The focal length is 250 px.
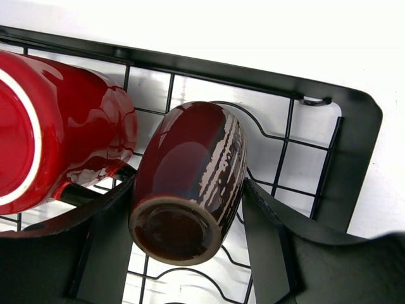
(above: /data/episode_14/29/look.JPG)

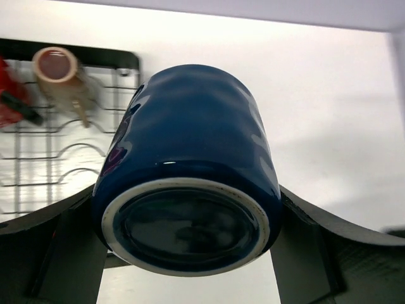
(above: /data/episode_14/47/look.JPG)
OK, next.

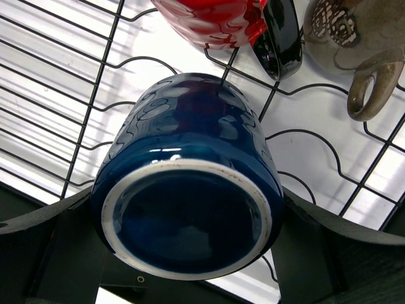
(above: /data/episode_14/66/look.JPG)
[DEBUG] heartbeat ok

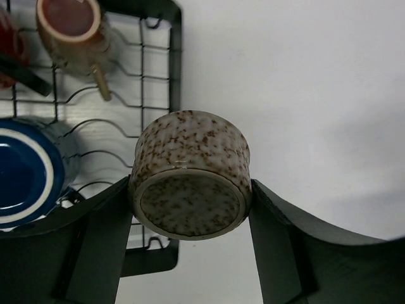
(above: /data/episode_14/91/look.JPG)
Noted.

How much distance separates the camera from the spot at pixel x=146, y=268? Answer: 26.9cm
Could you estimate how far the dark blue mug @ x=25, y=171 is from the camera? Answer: 18.1cm
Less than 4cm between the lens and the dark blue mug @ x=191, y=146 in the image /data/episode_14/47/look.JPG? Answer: no
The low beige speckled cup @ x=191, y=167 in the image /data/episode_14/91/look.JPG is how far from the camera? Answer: 10.8cm
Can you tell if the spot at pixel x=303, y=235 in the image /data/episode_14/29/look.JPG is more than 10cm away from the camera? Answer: no
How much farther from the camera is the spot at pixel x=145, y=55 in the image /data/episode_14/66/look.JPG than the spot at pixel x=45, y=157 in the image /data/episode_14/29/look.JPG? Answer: 9.1cm
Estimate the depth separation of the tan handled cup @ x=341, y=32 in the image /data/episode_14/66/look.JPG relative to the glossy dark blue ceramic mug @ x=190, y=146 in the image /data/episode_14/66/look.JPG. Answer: 4.0cm
